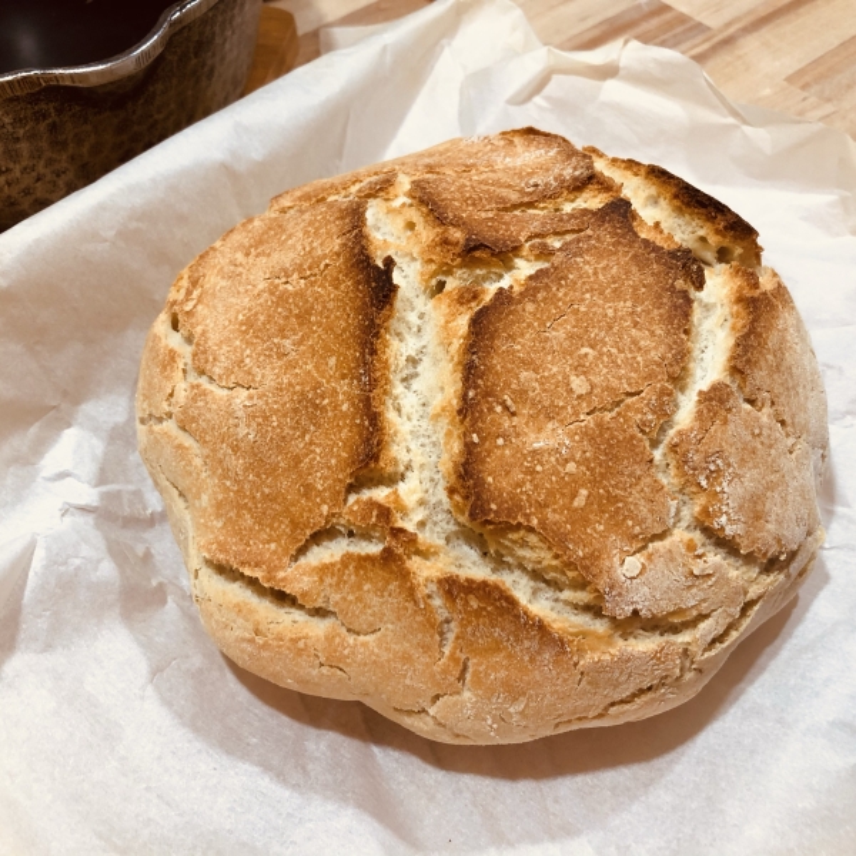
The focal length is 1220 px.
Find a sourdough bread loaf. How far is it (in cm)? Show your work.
Pixel: (485, 437)
Opposite edges: (143, 425), (822, 448)
Apparent size = sqrt((822 - 143)**2 + (448 - 425)**2) = 679 px
Actual size ~ 22.0 cm
Depth = focal length * actual size / apparent size = 1220 * 22.0 / 679 = 39.5 cm
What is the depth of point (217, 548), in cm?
40.2
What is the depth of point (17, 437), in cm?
47.0
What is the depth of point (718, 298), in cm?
41.0
